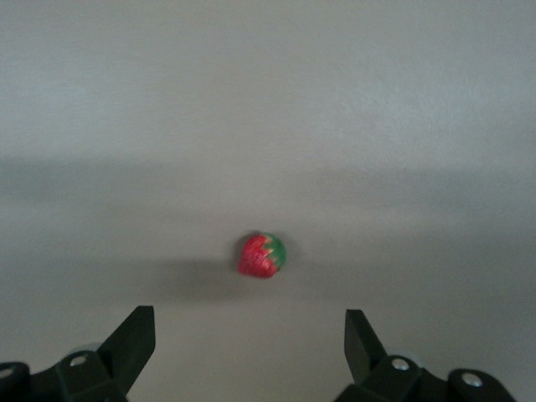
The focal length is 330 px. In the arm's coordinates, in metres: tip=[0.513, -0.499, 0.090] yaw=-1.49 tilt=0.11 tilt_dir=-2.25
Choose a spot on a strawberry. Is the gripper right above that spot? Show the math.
Strawberry: at (263, 255)
Spot straight below the gripper: (248, 272)
Error right in the image ≈ 0.011 m
Error up in the image ≈ 0.013 m
Image right, in the arm's axes = (cos(yaw), sin(yaw)) = (cos(-1.49), sin(-1.49)) = (0.081, -0.997)
Image up, in the arm's axes = (-sin(yaw), cos(yaw)) = (0.997, 0.081)
Move = error right × image right + error up × image up = 0.011 × (0.081, -0.997) + 0.013 × (0.997, 0.081) = (0.014, -0.010) m
New position = tip + move = (0.513, -0.499) + (0.014, -0.010) = (0.527, -0.509) m
Distance to move = √(0.014² + (-0.010)²) = 0.017 m
Lined up (within 0.02 m)? 0.017 < 0.02, so yes
